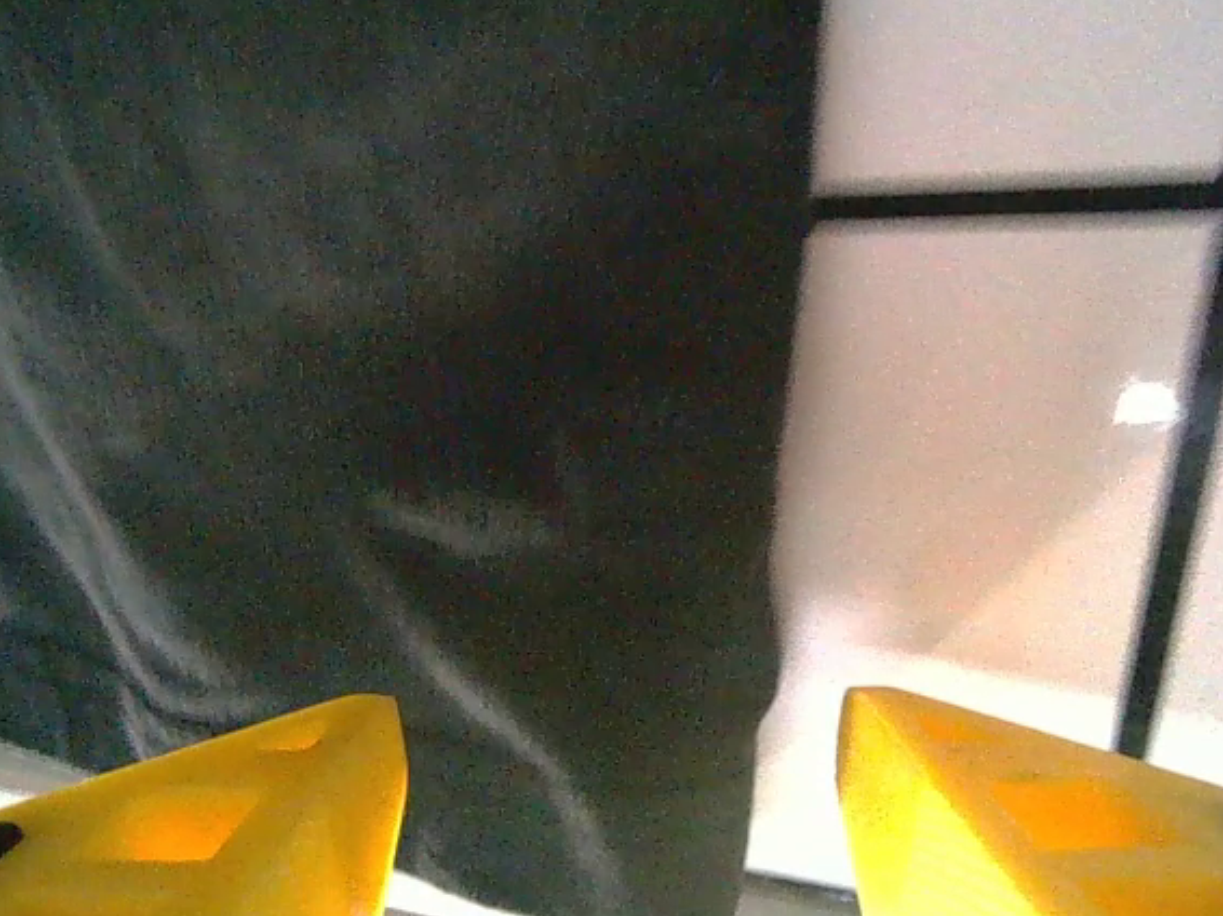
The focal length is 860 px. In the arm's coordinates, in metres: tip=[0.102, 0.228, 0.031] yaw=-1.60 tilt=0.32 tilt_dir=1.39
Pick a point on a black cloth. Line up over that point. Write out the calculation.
Black cloth: pixel (357, 227)
Where the gripper would land: (658, 642)
Offset right in the image ≈ -0.034 m
Offset up in the image ≈ 0.051 m
Image right, in the arm's axes = (cos(yaw), sin(yaw)) = (cos(-1.60), sin(-1.60)) = (-0.029, -1.000)
Image up, in the arm's axes = (-sin(yaw), cos(yaw)) = (1.000, -0.029)
Move = offset right * image right + offset up * image up = -0.034 * (-0.029, -1.000) + 0.051 * (1.000, -0.029) = (0.052, 0.033) m
Target = tip + move = (0.102, 0.228) + (0.052, 0.033) = (0.154, 0.261) m
Distance to move = sqrt(0.052^2 + 0.033^2) = 0.062 m
Lined up before moving (within 0.02 m)? 0.062 >= 0.02, so no
